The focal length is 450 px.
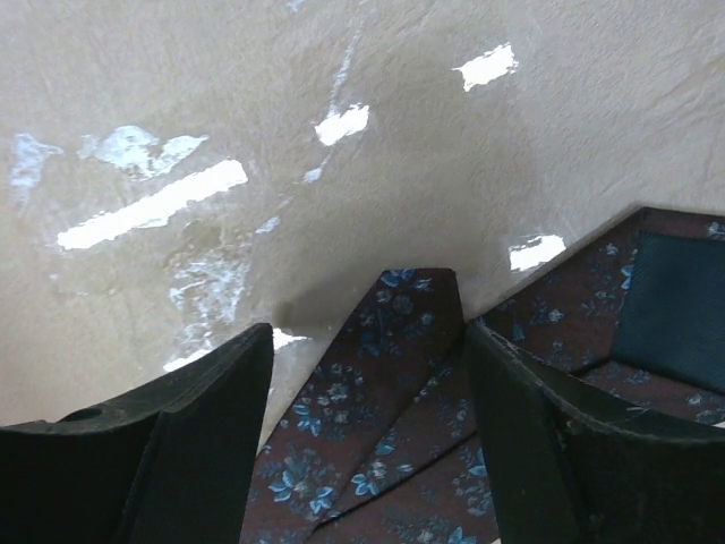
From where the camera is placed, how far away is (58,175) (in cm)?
14.7

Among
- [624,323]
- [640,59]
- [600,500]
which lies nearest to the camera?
[600,500]

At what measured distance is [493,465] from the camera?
11.2cm

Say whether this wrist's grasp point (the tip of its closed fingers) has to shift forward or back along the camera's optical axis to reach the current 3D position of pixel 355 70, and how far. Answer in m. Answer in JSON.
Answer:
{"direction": "back", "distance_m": 0.020}

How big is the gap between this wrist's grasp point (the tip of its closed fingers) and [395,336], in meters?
0.010

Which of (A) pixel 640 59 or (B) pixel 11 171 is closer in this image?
(A) pixel 640 59

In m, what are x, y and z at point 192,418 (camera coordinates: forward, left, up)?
(0.081, 0.033, -0.025)

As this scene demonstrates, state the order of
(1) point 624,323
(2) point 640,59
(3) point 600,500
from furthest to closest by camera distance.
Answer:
1. (1) point 624,323
2. (2) point 640,59
3. (3) point 600,500

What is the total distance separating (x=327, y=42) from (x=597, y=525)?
13.0 centimetres

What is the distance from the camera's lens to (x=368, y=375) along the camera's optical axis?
15.2 centimetres

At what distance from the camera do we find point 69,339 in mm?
168

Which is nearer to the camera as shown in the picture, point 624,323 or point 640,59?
point 640,59

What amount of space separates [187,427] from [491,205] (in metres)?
0.105

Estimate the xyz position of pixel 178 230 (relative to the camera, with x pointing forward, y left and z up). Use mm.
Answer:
(150, 65, 16)

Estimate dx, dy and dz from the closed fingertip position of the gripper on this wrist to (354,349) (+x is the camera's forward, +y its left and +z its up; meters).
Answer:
(0.002, 0.005, -0.006)

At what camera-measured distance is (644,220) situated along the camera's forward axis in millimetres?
134

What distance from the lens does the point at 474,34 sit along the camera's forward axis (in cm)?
12.3

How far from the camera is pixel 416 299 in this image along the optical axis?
0.147 metres

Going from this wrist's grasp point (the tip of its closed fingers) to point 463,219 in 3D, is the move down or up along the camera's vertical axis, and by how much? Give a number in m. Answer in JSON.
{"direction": "up", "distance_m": 0.037}

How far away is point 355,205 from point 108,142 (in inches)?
3.23

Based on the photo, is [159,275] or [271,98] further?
[159,275]

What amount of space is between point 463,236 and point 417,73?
0.051 metres

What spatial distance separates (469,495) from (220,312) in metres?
0.111

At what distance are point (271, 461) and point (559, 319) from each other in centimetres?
11.7

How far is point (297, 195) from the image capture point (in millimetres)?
143

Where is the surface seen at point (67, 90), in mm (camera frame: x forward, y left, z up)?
(137, 95, 59)

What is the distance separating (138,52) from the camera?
0.433ft
